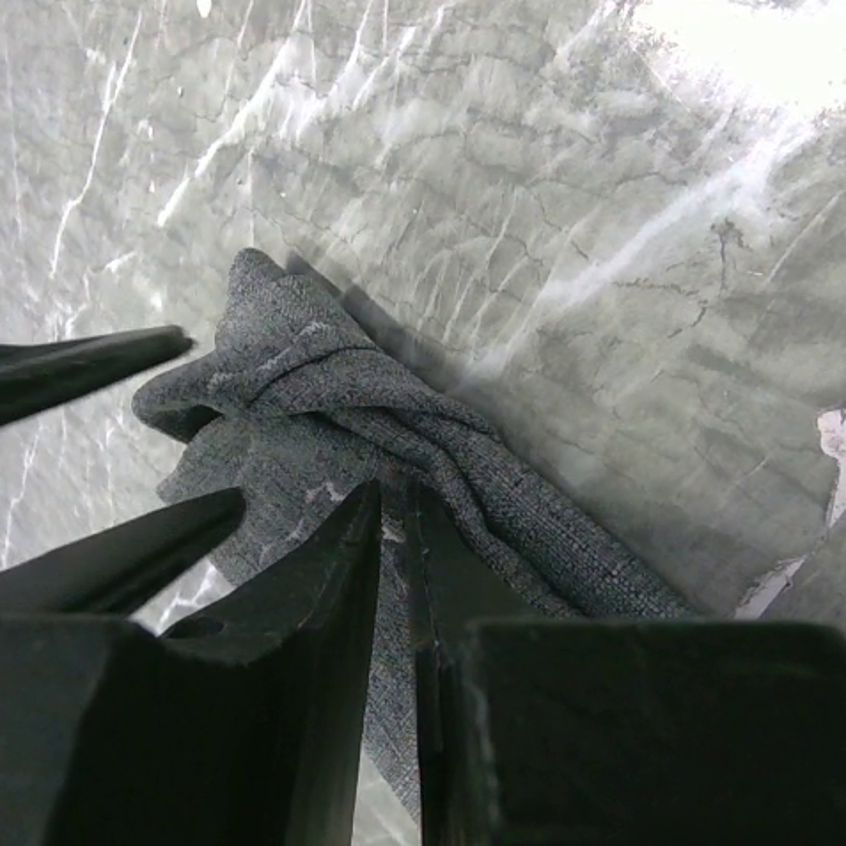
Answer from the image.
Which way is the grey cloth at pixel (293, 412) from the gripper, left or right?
Horizontally, the grey cloth at pixel (293, 412) is offset from the gripper to the left.

